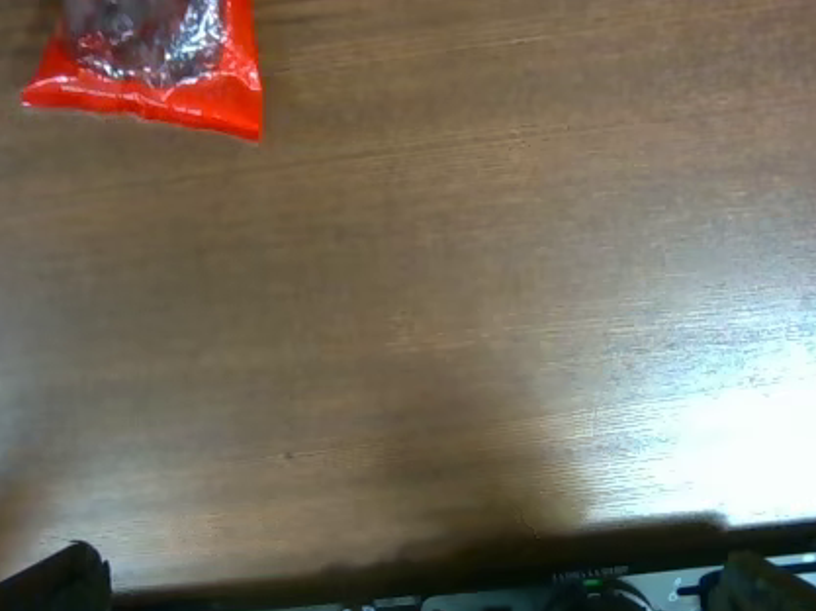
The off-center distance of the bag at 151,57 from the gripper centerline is 12.4cm left.
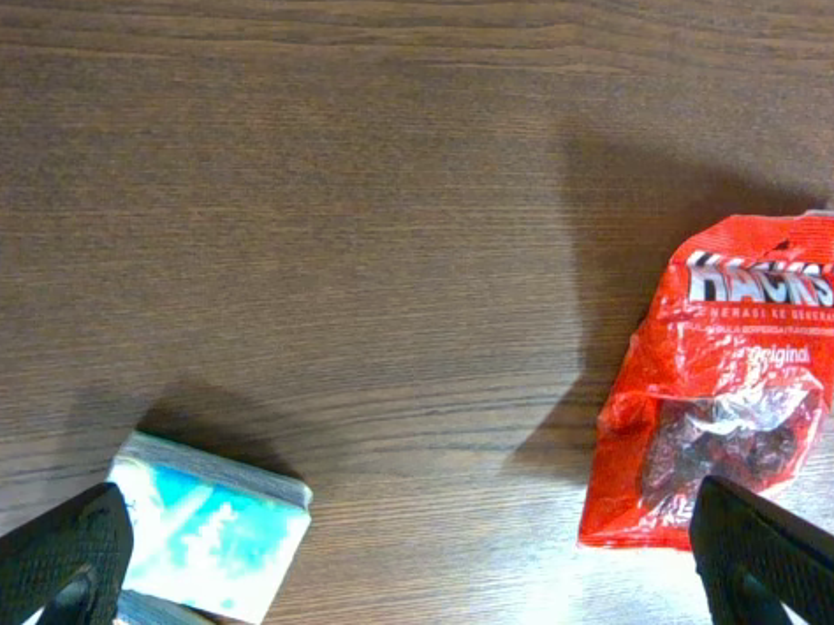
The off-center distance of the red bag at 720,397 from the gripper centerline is 12.6cm right.
